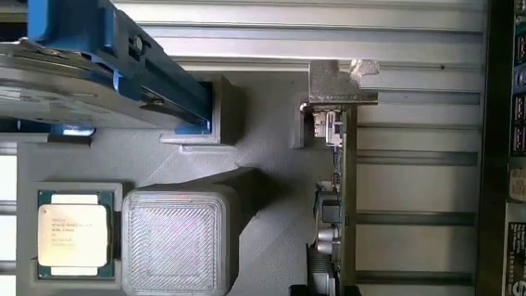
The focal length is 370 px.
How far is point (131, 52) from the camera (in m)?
0.10
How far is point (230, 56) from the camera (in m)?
0.24
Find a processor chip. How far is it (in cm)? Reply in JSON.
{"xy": [72, 239], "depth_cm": 21.6}
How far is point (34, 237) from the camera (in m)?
0.23
